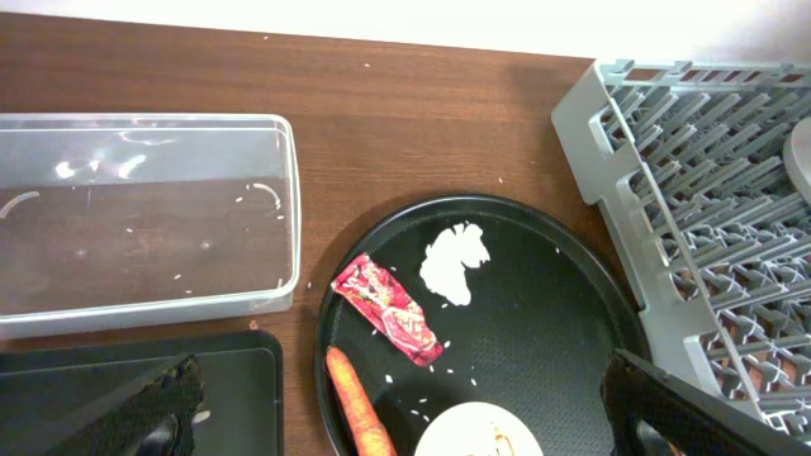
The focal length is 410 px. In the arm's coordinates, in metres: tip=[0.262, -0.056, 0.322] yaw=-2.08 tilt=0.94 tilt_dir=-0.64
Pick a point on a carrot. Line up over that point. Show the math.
Carrot: pixel (356, 405)
Spot straight below the gripper: (341, 422)
Offset right in the picture ≈ 0.011 m
Offset up in the picture ≈ 0.013 m
Picture right, in the arm's axes = (cos(yaw), sin(yaw)) = (cos(-2.08), sin(-2.08)) = (-0.487, -0.873)
Picture up, in the arm's axes = (-sin(yaw), cos(yaw)) = (0.873, -0.487)
Move = offset right × picture right + offset up × picture up = 0.011 × (-0.487, -0.873) + 0.013 × (0.873, -0.487) = (0.006, -0.016) m
Goal = tip + move = (0.262, -0.056) + (0.006, -0.016) = (0.268, -0.072) m
Distance to move = √(0.006² + (-0.016)²) = 0.017 m
Already lined up (within 0.02 m)? 0.017 < 0.02, so yes
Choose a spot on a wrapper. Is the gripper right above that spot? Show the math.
Wrapper: pixel (390, 308)
Spot straight below the gripper: (341, 422)
Offset right in the picture ≈ 0.041 m
Offset up in the picture ≈ 0.107 m
Picture right, in the arm's axes = (cos(yaw), sin(yaw)) = (cos(-2.08), sin(-2.08)) = (-0.487, -0.873)
Picture up, in the arm's axes = (-sin(yaw), cos(yaw)) = (0.873, -0.487)
Move = offset right × picture right + offset up × picture up = 0.041 × (-0.487, -0.873) + 0.107 × (0.873, -0.487) = (0.073, -0.088) m
Goal = tip + move = (0.262, -0.056) + (0.073, -0.088) = (0.335, -0.144) m
Distance to move = √(0.073² + (-0.088)²) = 0.114 m
Lined up (within 0.02 m)? 0.114 ≥ 0.02, so no
